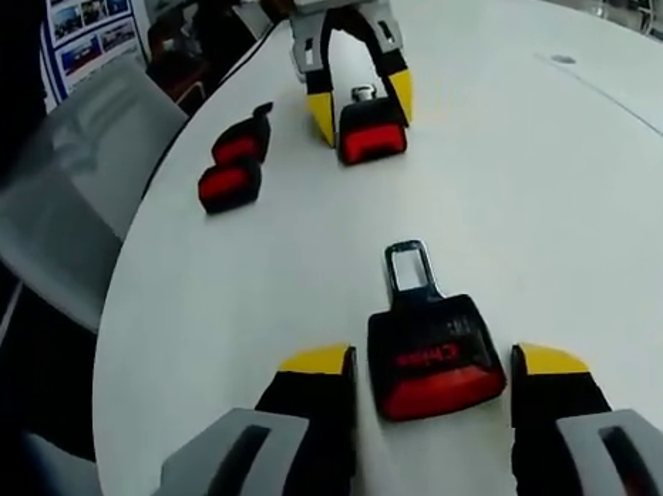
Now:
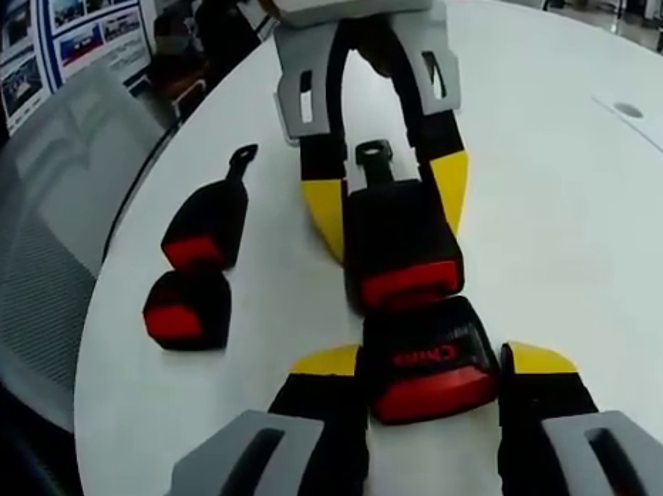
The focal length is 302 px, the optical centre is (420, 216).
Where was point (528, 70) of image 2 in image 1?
[484, 40]
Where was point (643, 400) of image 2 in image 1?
[544, 206]
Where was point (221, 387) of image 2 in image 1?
[249, 222]
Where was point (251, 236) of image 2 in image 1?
[274, 147]
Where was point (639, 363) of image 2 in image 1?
[538, 185]
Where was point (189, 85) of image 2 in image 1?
[187, 88]
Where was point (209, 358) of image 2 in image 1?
[242, 211]
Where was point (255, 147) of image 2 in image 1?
[271, 103]
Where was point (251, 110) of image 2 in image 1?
[262, 86]
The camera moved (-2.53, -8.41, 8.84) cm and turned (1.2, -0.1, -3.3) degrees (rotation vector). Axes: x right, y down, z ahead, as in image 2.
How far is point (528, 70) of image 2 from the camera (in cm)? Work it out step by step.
Same point in image 1: (484, 40)
Lens distortion: too large to triangulate
Depth: about 38.4 cm
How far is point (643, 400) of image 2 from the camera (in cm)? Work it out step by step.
Same point in image 1: (544, 206)
Lens distortion: too large to triangulate
Depth: about 9.1 cm
